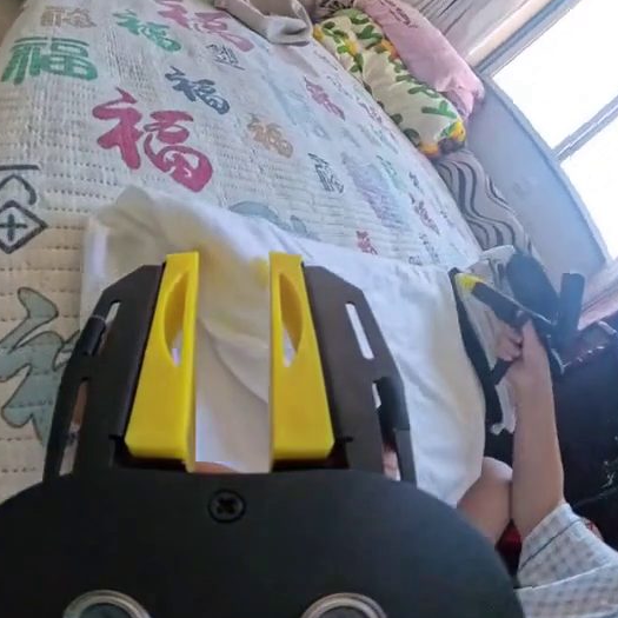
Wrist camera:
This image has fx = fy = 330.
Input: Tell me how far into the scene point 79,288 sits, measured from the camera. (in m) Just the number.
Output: 0.165
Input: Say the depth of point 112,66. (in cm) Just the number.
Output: 26.5
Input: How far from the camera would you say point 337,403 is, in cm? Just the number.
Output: 7.7
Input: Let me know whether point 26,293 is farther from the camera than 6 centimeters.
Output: yes
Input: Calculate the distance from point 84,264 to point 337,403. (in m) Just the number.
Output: 0.173
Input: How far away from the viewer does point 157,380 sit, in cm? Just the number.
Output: 7.2
